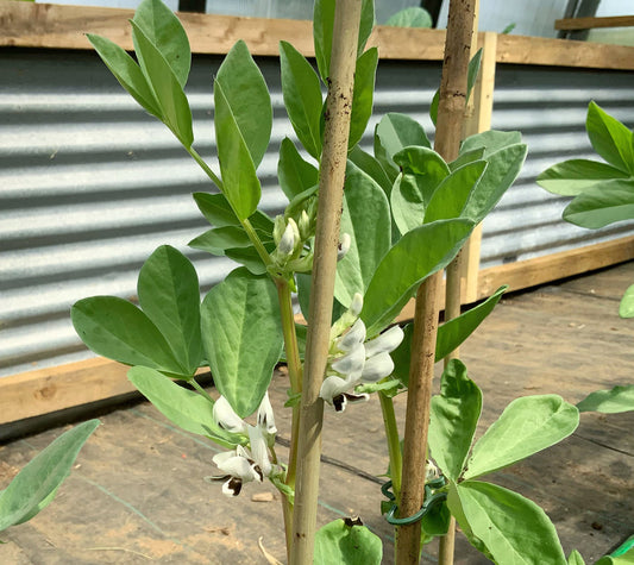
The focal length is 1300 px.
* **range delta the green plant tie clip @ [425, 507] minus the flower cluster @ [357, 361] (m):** 0.138
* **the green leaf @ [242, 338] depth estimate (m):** 0.659
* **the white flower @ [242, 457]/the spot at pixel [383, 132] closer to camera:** white flower @ [242, 457]
